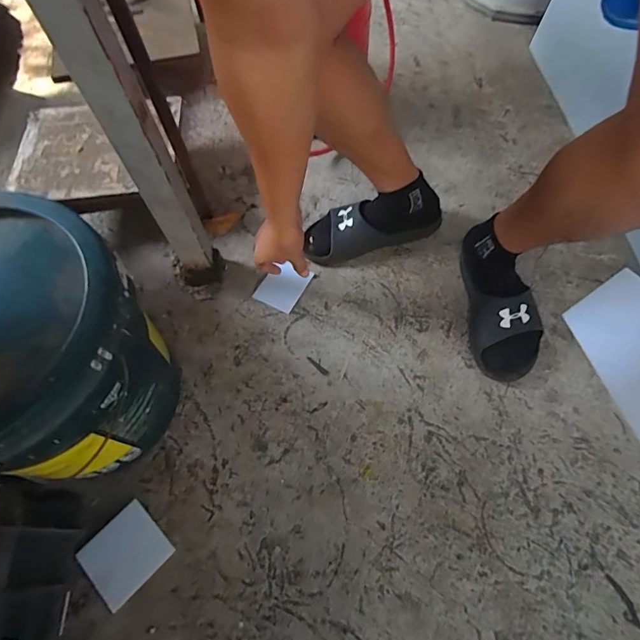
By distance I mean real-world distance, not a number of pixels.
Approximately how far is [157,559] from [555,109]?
1.211 meters

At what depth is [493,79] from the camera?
41.18 inches

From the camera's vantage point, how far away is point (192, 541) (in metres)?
0.615

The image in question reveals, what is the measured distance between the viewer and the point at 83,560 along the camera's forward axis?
1.989 ft

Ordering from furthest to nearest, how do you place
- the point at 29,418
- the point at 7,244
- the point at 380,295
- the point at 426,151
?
1. the point at 426,151
2. the point at 380,295
3. the point at 7,244
4. the point at 29,418

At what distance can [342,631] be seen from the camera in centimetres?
55.4

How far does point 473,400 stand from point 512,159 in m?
0.569

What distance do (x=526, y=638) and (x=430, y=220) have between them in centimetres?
67.6

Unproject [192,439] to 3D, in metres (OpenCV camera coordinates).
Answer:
(-0.209, 0.196, 0.688)

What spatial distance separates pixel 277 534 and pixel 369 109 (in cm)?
61.6

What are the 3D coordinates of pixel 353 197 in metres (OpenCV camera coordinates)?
(0.074, -0.271, 0.917)

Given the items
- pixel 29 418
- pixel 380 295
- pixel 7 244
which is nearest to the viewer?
pixel 29 418

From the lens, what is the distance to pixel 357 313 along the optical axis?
77.4cm

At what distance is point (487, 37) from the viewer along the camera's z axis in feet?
3.721

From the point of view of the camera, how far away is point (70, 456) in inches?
19.41

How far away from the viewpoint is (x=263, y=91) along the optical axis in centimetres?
38.2

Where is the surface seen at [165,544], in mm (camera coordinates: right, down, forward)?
(-226, 328, 614)

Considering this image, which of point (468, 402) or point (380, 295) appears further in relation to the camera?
point (380, 295)

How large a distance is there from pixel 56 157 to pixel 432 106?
868 mm

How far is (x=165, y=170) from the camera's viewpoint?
0.583m

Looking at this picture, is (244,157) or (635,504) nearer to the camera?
(635,504)

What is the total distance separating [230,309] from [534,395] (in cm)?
55.4

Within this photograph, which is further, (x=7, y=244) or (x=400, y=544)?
(x=400, y=544)
